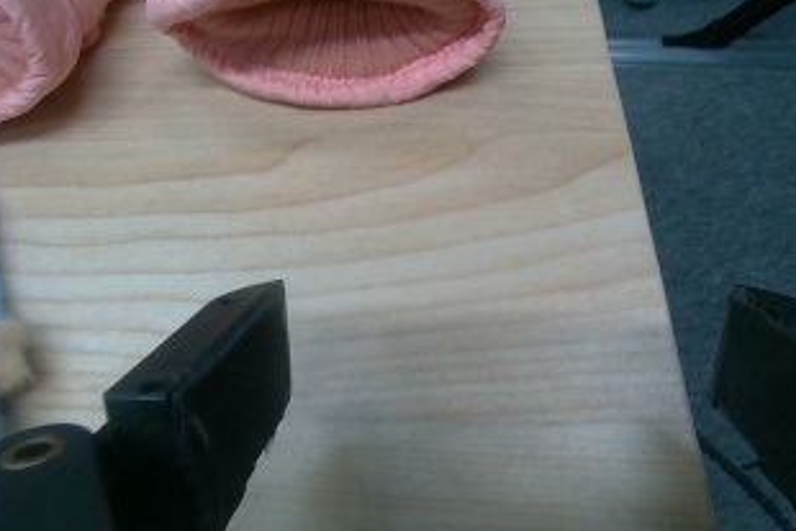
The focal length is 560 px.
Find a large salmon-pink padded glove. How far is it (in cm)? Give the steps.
Pixel: (332, 44)
Opposite edges: (183, 44), (491, 44)
Span in pixels = 491 - 183 = 308 px
True span ≈ 9.3 cm
Depth = focal length × true span / span in pixels = 560 × 9.3 / 308 = 16.9 cm
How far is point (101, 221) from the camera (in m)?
0.148
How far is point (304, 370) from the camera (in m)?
0.121
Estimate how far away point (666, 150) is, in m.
1.010
